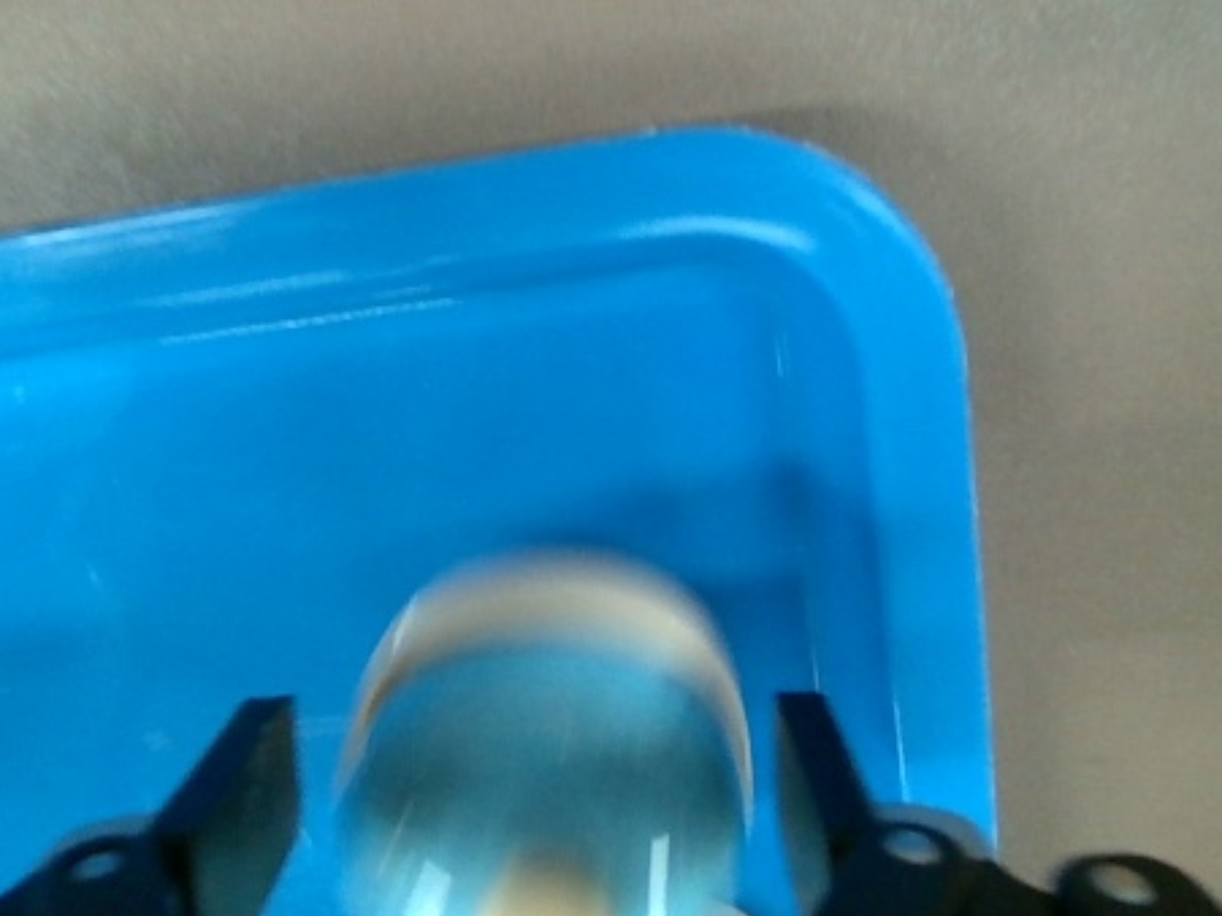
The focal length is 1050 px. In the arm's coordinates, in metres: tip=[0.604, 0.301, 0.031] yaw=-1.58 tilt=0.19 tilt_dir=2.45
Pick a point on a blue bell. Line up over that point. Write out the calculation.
Blue bell: pixel (545, 738)
Where the gripper would land: (533, 732)
Offset right in the image ≈ 0.005 m
Offset up in the image ≈ 0.011 m
Image right, in the arm's axes = (cos(yaw), sin(yaw)) = (cos(-1.58), sin(-1.58)) = (-0.009, -1.000)
Image up, in the arm's axes = (-sin(yaw), cos(yaw)) = (1.000, -0.009)
Move = offset right × image right + offset up × image up = 0.005 × (-0.009, -1.000) + 0.011 × (1.000, -0.009) = (0.011, -0.005) m
Target = tip + move = (0.604, 0.301) + (0.011, -0.005) = (0.615, 0.296) m
Length of the move = √(0.011² + (-0.005)²) = 0.012 m
Already lined up (within 0.02 m)? 0.012 < 0.02, so yes
